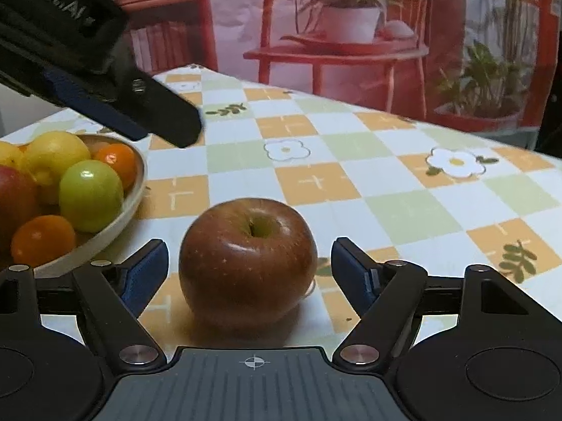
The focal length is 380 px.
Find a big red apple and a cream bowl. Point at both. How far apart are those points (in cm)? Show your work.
Big red apple: at (247, 262), depth ≈ 12.9 cm
Cream bowl: at (106, 240), depth ≈ 21.1 cm
Difference across the image ≈ 8.6 cm
Depth difference = 21.1 - 12.9 = 8.2 cm
Distance = √(difference across the image² + depth difference²) = √(8.6² + 8.2²) = 11.9 cm
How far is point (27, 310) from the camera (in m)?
0.064
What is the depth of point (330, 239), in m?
0.230
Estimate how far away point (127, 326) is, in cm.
6.5
